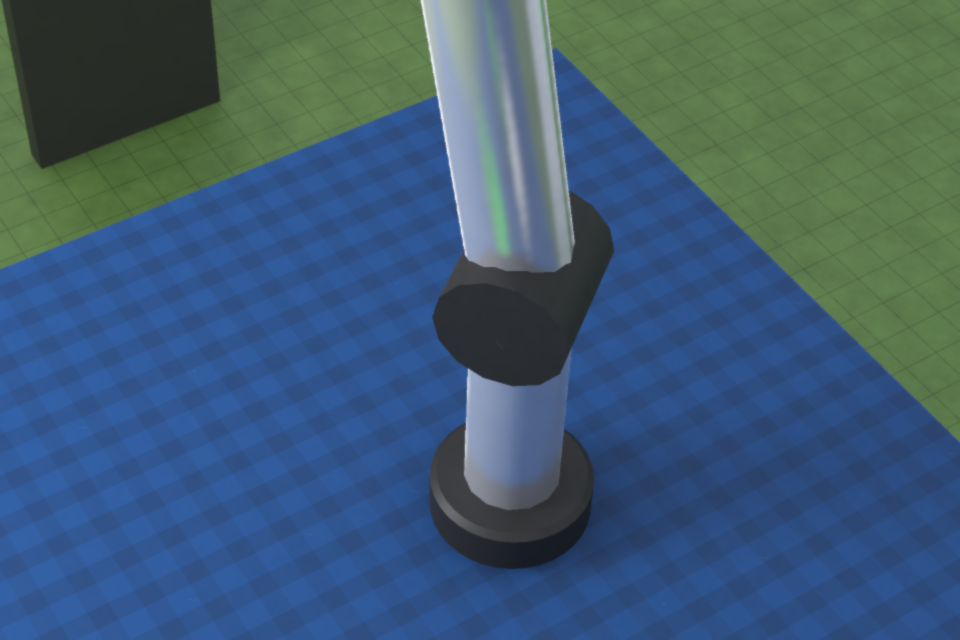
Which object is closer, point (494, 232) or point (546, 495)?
point (494, 232)

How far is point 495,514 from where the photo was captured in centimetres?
113.6

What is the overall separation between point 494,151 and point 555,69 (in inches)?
21.49

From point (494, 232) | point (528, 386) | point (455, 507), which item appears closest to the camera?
point (494, 232)

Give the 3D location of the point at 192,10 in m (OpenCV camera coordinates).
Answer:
(-0.403, -0.434, 2.682)

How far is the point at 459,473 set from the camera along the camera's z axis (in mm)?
1156

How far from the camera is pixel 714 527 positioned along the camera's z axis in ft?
3.864

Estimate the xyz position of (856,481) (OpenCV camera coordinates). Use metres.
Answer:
(0.237, 0.102, 1.205)

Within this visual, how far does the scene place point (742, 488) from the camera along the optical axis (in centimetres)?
119.9

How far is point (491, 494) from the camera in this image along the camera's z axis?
113.3 centimetres

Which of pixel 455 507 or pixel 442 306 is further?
pixel 455 507

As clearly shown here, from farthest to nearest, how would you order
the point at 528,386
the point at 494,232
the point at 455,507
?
the point at 455,507 → the point at 528,386 → the point at 494,232

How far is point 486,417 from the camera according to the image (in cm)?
108.6

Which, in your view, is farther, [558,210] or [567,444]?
[567,444]

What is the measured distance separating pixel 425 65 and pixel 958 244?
0.834 meters

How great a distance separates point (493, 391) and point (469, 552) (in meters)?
0.130

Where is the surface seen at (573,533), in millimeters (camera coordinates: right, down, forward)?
(56, 128, 1149)

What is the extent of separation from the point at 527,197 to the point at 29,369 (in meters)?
0.440

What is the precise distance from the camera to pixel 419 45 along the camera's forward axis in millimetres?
2933

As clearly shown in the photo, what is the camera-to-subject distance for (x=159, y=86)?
274.0cm

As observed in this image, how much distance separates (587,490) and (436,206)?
29.5cm

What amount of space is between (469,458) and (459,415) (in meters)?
0.103

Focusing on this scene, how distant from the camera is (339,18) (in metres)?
2.971
